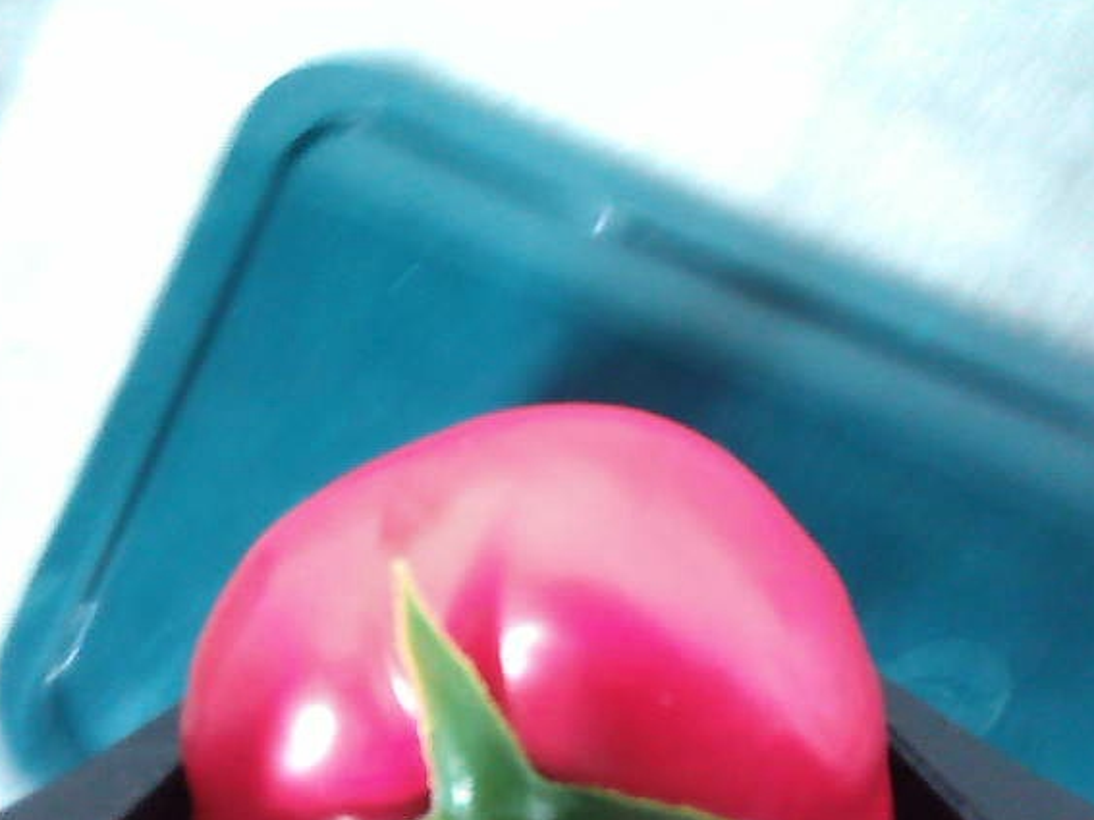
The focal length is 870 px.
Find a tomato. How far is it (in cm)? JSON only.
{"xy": [656, 631], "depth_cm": 6.9}
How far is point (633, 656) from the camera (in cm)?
6.7
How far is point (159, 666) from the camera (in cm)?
17.5
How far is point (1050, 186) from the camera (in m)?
0.16
